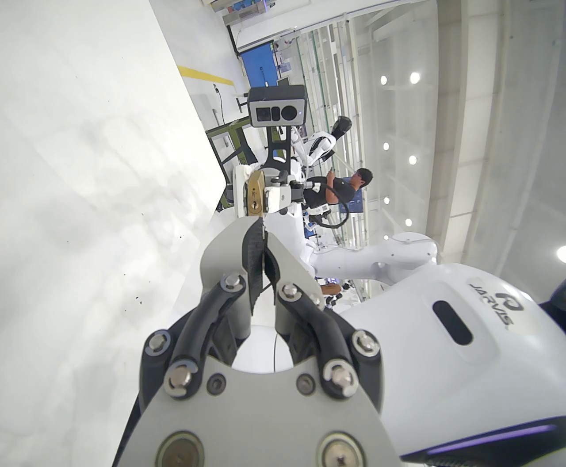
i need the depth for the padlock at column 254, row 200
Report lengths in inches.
7 inches
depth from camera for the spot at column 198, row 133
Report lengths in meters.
0.59 meters
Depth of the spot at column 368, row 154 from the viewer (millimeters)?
5170 millimeters
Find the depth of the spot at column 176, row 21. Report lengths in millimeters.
2123 millimeters
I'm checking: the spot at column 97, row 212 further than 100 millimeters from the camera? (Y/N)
Y
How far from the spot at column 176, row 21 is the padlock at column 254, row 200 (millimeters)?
3169 millimeters
